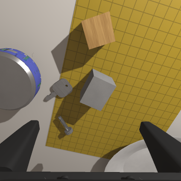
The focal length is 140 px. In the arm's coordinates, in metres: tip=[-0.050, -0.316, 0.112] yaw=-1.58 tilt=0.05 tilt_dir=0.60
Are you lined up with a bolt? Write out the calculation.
Bolt: pixel (68, 129)
Spot straight below the gripper: (88, 94)
Error right in the image ≈ -0.032 m
Error up in the image ≈ -0.081 m
Image right, in the arm's axes = (cos(yaw), sin(yaw)) = (cos(-1.58), sin(-1.58)) = (-0.009, -1.000)
Image up, in the arm's axes = (-sin(yaw), cos(yaw)) = (1.000, -0.009)
Move = error right × image right + error up × image up = -0.032 × (-0.009, -1.000) + (-0.081) × (1.000, -0.009) = (-0.081, 0.033) m
New position = tip + move = (-0.050, -0.316) + (-0.081, 0.033) = (-0.131, -0.283) m
Length of the move = √((-0.081)² + 0.033²) = 0.087 m
Lined up (within 0.02 m)? 0.087 ≥ 0.02, so no
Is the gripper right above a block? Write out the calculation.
Block: pixel (97, 90)
Spot straight below the gripper: (88, 94)
Error right in the image ≈ 0.012 m
Error up in the image ≈ 0.006 m
Image right, in the arm's axes = (cos(yaw), sin(yaw)) = (cos(-1.58), sin(-1.58)) = (-0.009, -1.000)
Image up, in the arm's axes = (-sin(yaw), cos(yaw)) = (1.000, -0.009)
Move = error right × image right + error up × image up = 0.012 × (-0.009, -1.000) + 0.006 × (1.000, -0.009) = (0.006, -0.012) m
New position = tip + move = (-0.050, -0.316) + (0.006, -0.012) = (-0.044, -0.328) m
Length of the move = √(0.006² + (-0.012)²) = 0.013 m
Lined up (within 0.02 m)? 0.013 < 0.02, so yes
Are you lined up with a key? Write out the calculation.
Key: pixel (60, 89)
Spot straight below the gripper: (88, 94)
Error right in the image ≈ -0.042 m
Error up in the image ≈ -0.007 m, ignoring height (the point only appears above the landing spot because of the viewpoint)
Image right, in the arm's axes = (cos(yaw), sin(yaw)) = (cos(-1.58), sin(-1.58)) = (-0.009, -1.000)
Image up, in the arm's axes = (-sin(yaw), cos(yaw)) = (1.000, -0.009)
Move = error right × image right + error up × image up = -0.042 × (-0.009, -1.000) + (-0.007) × (1.000, -0.009) = (-0.007, 0.042) m
New position = tip + move = (-0.050, -0.316) + (-0.007, 0.042) = (-0.057, -0.274) m
Length of the move = √((-0.007)² + 0.042²) = 0.043 m
Lined up (within 0.02 m)? 0.043 ≥ 0.02, so no
